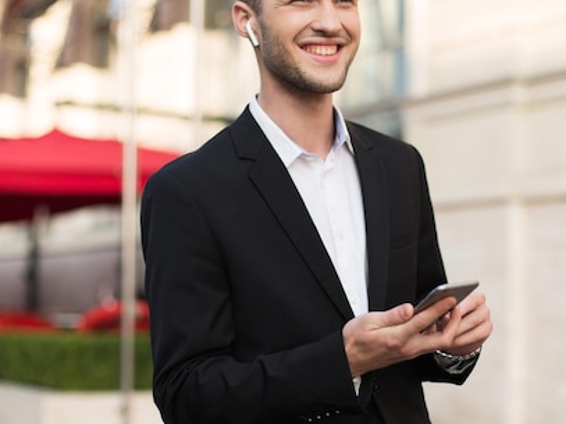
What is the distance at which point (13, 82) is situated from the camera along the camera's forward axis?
18.4 metres

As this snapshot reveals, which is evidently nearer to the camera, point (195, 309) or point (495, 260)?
point (195, 309)

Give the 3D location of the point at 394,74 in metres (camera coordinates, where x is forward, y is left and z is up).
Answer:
(10.76, -1.02, 1.26)

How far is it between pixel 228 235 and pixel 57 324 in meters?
13.9

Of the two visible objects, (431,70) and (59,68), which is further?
(59,68)

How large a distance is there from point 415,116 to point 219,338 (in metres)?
7.81

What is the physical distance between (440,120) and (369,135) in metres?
7.13

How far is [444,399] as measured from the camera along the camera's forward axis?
9261 mm

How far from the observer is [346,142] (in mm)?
2431

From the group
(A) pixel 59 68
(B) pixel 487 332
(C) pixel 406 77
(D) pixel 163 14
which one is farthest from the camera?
(A) pixel 59 68

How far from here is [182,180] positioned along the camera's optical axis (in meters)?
2.24

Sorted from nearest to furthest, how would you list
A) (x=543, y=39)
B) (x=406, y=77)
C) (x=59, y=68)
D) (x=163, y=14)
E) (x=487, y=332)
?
(x=487, y=332) < (x=543, y=39) < (x=406, y=77) < (x=163, y=14) < (x=59, y=68)

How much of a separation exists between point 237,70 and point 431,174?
4.28 meters

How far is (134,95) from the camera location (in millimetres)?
8542

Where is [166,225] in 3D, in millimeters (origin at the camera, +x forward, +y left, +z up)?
(2208, 218, -26)

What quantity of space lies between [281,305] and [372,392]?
238mm

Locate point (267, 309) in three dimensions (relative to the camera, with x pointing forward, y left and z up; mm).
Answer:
(2173, 28, -179)

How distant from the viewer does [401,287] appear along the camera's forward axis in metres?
2.30

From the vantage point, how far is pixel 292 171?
93.0 inches

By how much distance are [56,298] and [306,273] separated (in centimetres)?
1535

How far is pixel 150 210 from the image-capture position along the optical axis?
2262 millimetres

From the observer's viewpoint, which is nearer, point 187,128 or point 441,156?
point 441,156

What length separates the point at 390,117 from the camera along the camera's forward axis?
407 inches
